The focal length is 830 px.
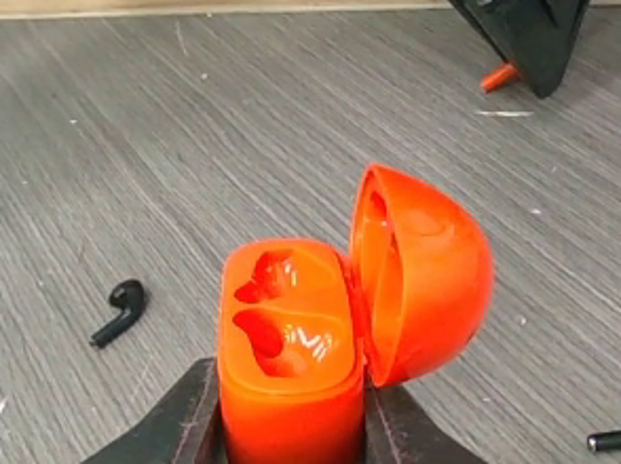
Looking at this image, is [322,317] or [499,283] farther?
[499,283]

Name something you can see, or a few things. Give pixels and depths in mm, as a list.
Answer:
- orange charging case (296, 346): 117 mm

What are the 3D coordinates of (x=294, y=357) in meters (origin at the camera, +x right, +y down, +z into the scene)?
(-0.002, 0.018, 0.116)

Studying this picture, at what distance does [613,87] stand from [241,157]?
0.170 metres

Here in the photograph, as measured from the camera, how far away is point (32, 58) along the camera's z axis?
19.23 inches

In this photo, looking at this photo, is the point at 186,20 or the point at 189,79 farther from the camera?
the point at 186,20

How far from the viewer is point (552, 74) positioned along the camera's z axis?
36.5 centimetres

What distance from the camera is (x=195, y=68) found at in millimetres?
448

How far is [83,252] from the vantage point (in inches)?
14.68

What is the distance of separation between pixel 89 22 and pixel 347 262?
41.2 cm

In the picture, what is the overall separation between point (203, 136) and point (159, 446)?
0.318 m

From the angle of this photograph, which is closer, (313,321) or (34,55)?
(313,321)

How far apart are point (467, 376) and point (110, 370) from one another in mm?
139

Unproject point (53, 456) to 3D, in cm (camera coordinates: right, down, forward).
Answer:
(-9.6, 8.4, 30.3)

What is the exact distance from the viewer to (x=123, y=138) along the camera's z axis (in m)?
0.422

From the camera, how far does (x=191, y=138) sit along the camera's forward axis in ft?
1.343

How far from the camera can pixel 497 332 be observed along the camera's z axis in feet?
0.985

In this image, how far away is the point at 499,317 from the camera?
304 mm
